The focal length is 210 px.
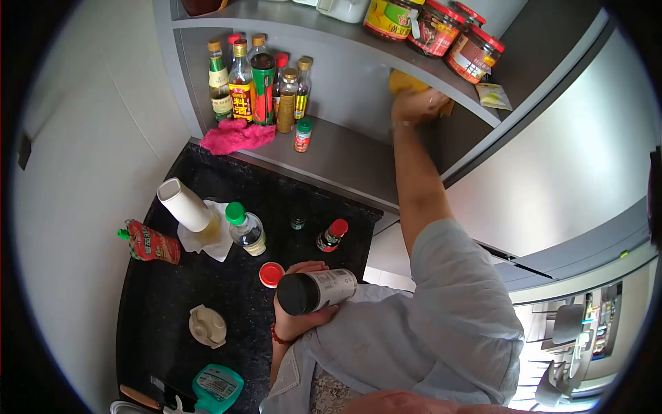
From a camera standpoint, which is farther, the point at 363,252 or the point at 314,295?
the point at 363,252

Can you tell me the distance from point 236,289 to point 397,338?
1.369 ft

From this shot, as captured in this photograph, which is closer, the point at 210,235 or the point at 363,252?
the point at 210,235

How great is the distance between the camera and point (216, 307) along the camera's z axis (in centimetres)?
41.6

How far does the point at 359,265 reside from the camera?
0.554m

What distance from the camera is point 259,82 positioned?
37.7 centimetres

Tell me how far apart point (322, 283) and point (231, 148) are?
42.9cm

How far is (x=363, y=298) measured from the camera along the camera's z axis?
404 millimetres

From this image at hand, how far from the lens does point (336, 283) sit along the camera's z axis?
0.931 feet

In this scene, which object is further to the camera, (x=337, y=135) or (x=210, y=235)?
(x=337, y=135)

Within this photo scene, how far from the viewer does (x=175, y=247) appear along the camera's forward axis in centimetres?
41.7

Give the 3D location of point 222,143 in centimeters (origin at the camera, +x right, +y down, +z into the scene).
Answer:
(-31.5, -15.1, 49.4)

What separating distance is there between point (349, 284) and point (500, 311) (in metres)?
0.221

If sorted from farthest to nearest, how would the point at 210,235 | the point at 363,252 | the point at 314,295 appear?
1. the point at 363,252
2. the point at 210,235
3. the point at 314,295

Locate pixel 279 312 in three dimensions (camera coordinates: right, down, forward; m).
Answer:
(-0.091, 0.170, 0.281)

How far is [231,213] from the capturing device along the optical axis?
28.6 cm

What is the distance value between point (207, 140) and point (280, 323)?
0.498 metres

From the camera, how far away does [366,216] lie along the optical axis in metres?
0.560

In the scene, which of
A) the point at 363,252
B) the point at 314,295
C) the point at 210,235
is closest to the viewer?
the point at 314,295

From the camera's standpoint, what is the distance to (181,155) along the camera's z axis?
1.571 feet

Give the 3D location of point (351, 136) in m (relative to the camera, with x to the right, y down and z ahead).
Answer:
(0.034, -0.193, 0.623)

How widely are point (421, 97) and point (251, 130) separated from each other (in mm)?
424

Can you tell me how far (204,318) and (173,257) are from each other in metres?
0.181
